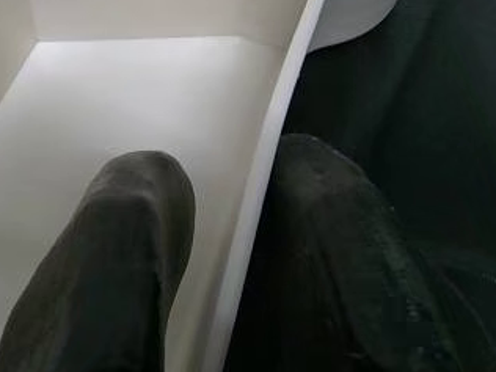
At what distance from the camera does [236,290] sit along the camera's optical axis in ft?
0.247

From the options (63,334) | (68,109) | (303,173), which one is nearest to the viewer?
(63,334)

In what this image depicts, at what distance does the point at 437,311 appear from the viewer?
0.213 ft

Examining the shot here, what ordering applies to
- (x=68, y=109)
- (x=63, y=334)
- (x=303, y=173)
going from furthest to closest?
(x=68, y=109), (x=303, y=173), (x=63, y=334)

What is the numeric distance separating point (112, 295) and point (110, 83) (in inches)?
3.70

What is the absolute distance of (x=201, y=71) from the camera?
0.491 ft

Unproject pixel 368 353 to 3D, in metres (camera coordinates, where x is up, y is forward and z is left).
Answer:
(-0.015, 0.061, -0.010)

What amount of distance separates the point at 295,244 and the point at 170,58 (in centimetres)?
8.6

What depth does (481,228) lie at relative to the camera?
13.7cm

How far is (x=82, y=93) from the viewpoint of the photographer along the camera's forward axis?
0.479 ft

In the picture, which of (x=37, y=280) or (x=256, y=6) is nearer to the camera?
(x=37, y=280)

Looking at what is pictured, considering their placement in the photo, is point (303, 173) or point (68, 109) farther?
point (68, 109)

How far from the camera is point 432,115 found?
0.152m

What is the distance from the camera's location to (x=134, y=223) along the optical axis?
0.228 ft

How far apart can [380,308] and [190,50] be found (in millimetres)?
102

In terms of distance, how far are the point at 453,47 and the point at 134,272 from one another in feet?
0.398

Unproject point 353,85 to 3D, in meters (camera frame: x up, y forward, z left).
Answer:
(0.024, 0.156, -0.025)

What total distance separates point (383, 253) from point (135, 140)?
3.29 inches

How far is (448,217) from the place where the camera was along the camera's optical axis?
139 millimetres

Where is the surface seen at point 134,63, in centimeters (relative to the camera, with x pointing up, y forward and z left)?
(2.9, 15.0, 2.7)

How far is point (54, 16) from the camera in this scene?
144mm

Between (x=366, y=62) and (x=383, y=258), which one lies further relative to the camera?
(x=366, y=62)

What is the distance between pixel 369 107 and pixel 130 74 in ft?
0.185
